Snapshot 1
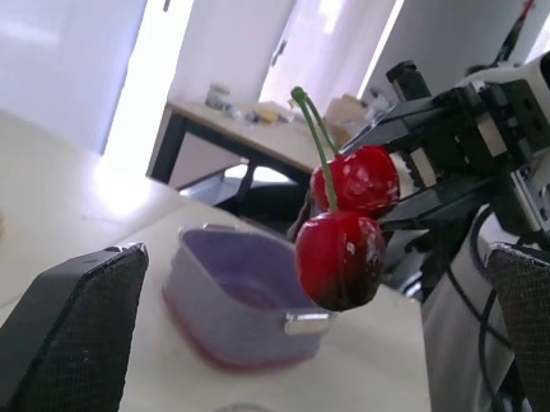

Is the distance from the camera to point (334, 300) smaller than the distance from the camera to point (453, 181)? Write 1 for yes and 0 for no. 1
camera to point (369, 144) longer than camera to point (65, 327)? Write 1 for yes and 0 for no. 1
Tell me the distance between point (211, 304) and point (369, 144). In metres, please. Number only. 0.264
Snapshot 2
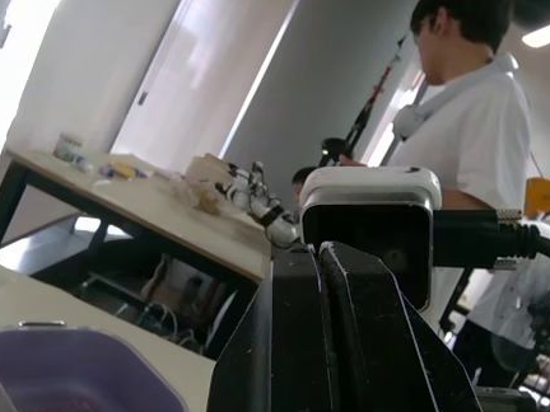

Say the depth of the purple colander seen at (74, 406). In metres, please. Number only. 0.449
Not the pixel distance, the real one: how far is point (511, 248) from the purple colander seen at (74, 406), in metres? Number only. 0.423
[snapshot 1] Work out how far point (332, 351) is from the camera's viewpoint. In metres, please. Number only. 0.537
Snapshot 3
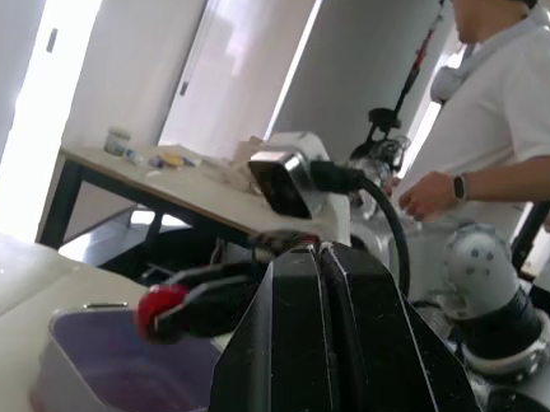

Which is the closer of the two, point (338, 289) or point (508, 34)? point (338, 289)
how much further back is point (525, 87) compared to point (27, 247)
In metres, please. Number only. 0.252
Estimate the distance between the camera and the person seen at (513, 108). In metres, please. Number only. 0.948
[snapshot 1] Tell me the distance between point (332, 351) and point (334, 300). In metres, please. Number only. 0.414
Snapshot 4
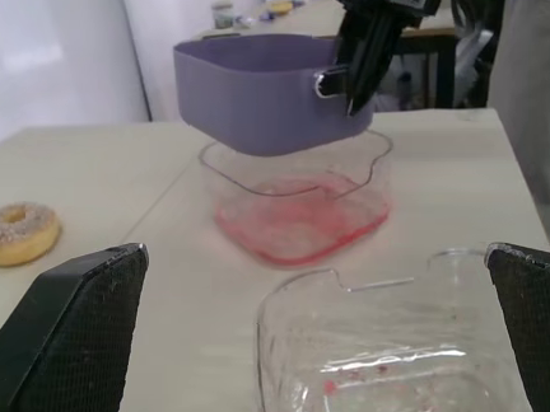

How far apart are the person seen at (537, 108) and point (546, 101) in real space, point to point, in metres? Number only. 0.019
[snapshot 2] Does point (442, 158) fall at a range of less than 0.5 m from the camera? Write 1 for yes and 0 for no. 0
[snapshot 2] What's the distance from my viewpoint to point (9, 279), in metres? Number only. 0.657
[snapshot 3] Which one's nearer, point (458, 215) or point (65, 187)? point (458, 215)
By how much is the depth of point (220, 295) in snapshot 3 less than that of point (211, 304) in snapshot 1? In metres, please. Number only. 0.179
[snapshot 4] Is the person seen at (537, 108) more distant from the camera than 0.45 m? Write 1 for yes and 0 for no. 1
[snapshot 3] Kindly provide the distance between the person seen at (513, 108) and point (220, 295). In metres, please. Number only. 0.881
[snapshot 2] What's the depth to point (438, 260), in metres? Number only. 0.168
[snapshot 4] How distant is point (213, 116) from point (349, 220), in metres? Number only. 0.146
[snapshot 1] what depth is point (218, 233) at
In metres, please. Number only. 0.536
